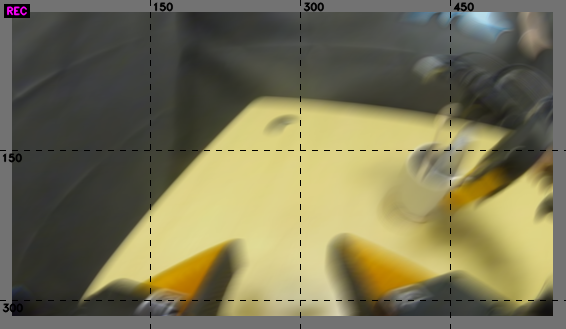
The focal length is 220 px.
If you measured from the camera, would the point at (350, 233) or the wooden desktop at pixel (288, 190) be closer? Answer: The point at (350, 233)
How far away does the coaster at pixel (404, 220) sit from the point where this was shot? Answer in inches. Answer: 13.0 inches
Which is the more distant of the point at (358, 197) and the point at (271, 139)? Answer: The point at (271, 139)
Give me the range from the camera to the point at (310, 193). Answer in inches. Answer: 16.3 inches
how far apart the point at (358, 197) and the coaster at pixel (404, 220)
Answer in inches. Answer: 4.1 inches
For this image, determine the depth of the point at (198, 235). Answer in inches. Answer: 13.4 inches
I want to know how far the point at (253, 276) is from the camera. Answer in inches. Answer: 11.4 inches
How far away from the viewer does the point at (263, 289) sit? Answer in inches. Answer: 10.6 inches
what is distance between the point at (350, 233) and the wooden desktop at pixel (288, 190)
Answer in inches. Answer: 6.1 inches
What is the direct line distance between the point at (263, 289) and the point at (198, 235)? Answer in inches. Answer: 6.0 inches
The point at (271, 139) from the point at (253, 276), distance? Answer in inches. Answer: 15.7 inches
